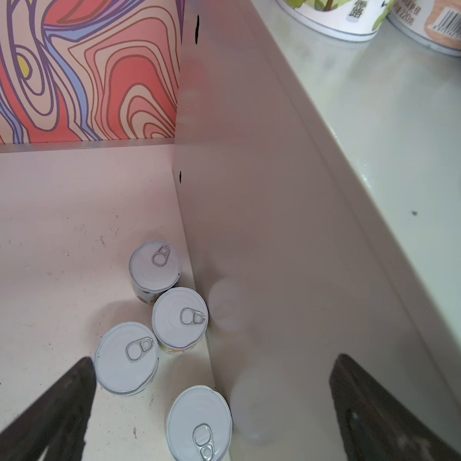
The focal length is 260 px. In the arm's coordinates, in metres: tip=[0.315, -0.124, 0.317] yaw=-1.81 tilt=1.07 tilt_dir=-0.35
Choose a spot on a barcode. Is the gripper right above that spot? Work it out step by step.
Barcode: pixel (453, 24)
Spot straight below the gripper: (164, 402)
Offset right in the image ≈ 0.150 m
Offset up in the image ≈ 0.185 m
Image right, in the arm's axes = (cos(yaw), sin(yaw)) = (cos(-1.81), sin(-1.81)) = (-0.237, -0.972)
Image up, in the arm's axes = (-sin(yaw), cos(yaw)) = (0.972, -0.237)
Move = offset right × image right + offset up × image up = 0.150 × (-0.237, -0.972) + 0.185 × (0.972, -0.237) = (0.144, -0.190) m
Target = tip + move = (0.315, -0.124) + (0.144, -0.190) = (0.459, -0.314) m
Length of the move = √(0.144² + (-0.190)²) = 0.238 m
Lined up (within 0.02 m)? 0.238 ≥ 0.02, so no
